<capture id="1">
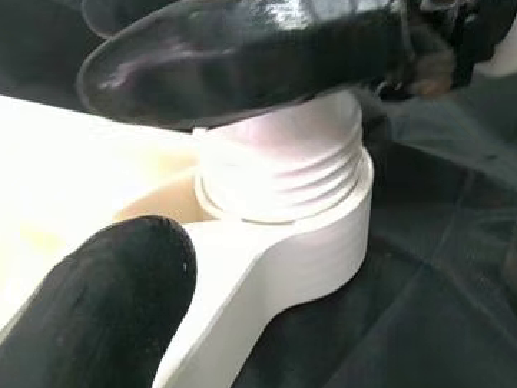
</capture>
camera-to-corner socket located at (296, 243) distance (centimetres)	16.1
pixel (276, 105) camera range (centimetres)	10.7
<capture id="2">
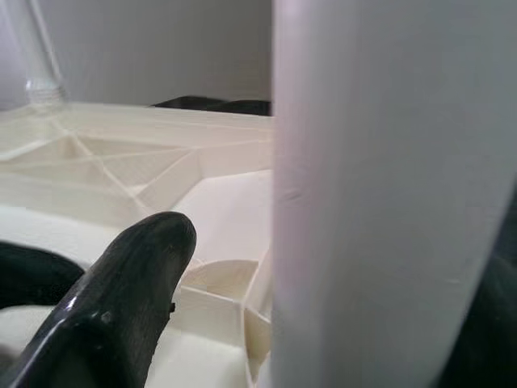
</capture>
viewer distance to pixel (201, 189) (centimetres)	30.1
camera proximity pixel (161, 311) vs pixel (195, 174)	pixel (161, 311)
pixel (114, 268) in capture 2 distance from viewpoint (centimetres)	6.2
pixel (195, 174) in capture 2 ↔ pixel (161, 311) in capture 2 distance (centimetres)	24.9
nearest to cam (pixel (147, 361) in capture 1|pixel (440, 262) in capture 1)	pixel (147, 361) in capture 1
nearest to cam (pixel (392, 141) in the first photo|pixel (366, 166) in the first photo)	pixel (366, 166) in the first photo
